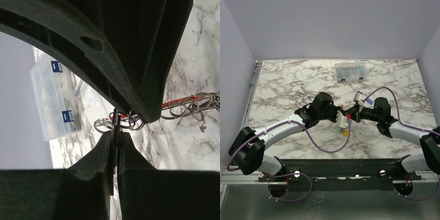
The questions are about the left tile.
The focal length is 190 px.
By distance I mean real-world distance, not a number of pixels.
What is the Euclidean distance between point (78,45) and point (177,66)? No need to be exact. 0.21 m
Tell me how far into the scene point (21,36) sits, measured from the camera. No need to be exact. 0.09 m
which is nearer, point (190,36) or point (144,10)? point (144,10)
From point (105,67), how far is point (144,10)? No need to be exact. 0.04 m
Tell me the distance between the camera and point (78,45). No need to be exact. 0.08 m
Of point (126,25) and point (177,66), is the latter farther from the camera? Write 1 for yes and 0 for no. 1
